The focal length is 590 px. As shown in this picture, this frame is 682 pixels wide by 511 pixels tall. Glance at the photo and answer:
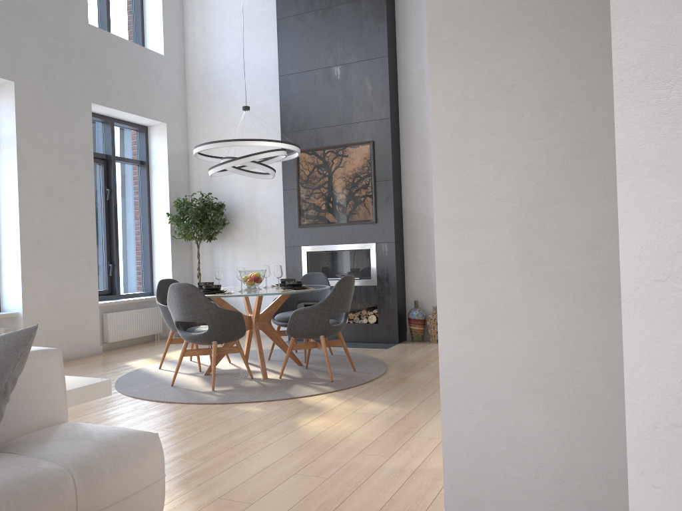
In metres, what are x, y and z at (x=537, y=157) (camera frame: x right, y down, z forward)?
(0.67, -0.34, 2.02)

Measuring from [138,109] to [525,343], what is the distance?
6952 millimetres

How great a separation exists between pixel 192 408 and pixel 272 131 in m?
4.71

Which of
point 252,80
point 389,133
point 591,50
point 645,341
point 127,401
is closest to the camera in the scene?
point 645,341

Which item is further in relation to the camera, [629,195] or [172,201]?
[172,201]

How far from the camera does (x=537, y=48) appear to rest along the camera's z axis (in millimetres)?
2013

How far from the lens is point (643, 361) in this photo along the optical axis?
2.45 feet

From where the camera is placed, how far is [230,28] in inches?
326

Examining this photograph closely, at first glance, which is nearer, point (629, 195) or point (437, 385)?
point (629, 195)

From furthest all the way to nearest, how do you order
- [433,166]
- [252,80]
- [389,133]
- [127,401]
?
[252,80] → [389,133] → [127,401] → [433,166]

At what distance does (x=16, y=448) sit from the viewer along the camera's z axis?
2082mm

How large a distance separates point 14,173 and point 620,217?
260 inches

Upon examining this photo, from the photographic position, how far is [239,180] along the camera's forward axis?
8.27 m

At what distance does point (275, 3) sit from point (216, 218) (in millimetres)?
3023

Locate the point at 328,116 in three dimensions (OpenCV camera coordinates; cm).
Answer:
(-15, -173, 732)

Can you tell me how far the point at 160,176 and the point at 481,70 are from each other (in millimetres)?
6901

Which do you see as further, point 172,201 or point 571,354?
point 172,201

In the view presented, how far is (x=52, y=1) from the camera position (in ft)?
21.6

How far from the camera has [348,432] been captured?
355 centimetres

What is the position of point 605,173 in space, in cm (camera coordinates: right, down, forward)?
(87, -27, 193)

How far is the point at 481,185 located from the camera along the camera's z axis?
2099 mm

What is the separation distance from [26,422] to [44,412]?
0.28ft

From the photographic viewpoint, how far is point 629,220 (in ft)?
2.49
